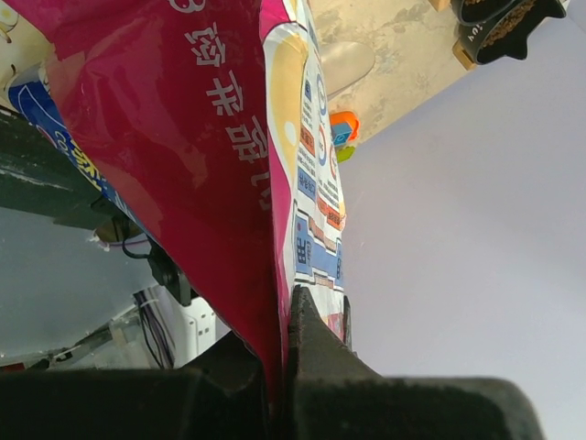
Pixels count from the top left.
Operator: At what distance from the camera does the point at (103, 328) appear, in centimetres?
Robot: Somewhere near 95.7 centimetres.
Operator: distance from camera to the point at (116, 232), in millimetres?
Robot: Around 576 millimetres.
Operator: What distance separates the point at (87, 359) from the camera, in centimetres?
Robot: It's roughly 100.1 centimetres from the lens.
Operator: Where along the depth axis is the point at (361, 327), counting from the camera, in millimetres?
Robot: The point at (361, 327) sits about 749 millimetres away.
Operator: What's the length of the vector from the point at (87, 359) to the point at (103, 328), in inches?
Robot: Close to 4.6 inches.
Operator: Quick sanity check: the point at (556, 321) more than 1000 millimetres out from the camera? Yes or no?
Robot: No
